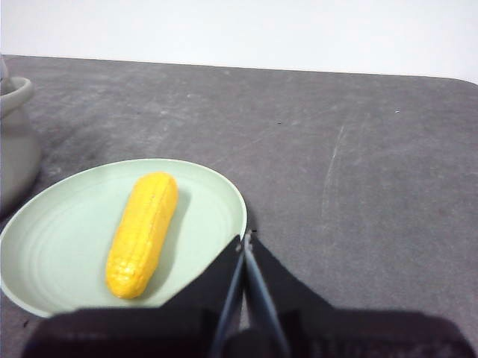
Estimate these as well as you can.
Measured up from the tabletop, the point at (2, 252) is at 0.9 inches.
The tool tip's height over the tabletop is 4.8 inches.
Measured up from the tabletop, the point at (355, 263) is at 0.0 inches.
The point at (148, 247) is 1.3 inches above the tabletop.
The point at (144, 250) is 1.3 inches above the tabletop.
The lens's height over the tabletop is 8.6 inches.
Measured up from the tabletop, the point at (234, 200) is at 0.8 inches.
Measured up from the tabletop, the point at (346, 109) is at 0.0 inches.
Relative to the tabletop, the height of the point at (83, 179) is 0.9 inches.
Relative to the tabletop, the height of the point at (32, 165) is 1.6 inches.
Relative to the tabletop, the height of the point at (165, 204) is 1.2 inches.
